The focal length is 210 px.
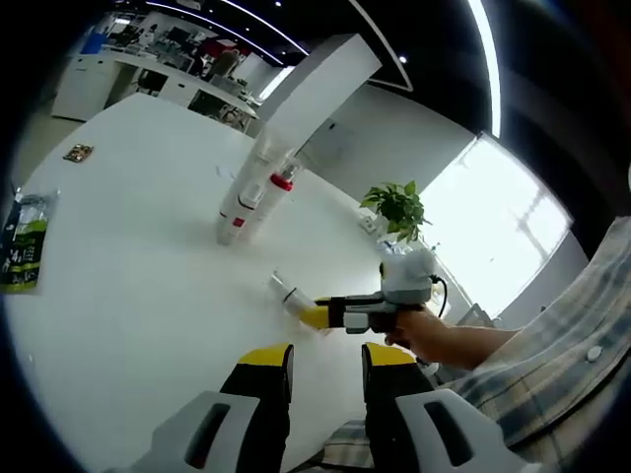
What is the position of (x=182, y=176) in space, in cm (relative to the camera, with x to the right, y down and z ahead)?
(-29.1, -14.8, 33.6)

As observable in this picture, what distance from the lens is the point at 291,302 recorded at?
0.936 ft

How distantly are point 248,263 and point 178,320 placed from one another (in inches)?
6.30

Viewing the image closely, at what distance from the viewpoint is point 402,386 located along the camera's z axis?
0.062m

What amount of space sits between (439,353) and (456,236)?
2.253 metres

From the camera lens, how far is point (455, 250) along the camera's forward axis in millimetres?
2005

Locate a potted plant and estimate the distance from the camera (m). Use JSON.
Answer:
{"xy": [397, 209], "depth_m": 1.020}

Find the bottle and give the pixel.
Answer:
[288, 291]

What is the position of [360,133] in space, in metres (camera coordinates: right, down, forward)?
(0.549, -1.782, 2.828)

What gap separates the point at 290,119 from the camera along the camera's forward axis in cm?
228.7

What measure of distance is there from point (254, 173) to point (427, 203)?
2.449 meters

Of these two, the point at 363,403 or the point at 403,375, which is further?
the point at 363,403

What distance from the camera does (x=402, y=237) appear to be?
1.048 meters

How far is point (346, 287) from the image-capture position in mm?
492

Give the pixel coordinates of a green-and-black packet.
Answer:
[24, 241]

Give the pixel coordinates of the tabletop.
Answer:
(128,296)

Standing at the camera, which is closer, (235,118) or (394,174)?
(394,174)

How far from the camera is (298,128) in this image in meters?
2.436

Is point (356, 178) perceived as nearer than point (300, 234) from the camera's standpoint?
No

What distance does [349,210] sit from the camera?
120.2 cm

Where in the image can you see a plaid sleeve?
[561,335]

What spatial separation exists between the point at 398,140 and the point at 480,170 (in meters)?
1.198
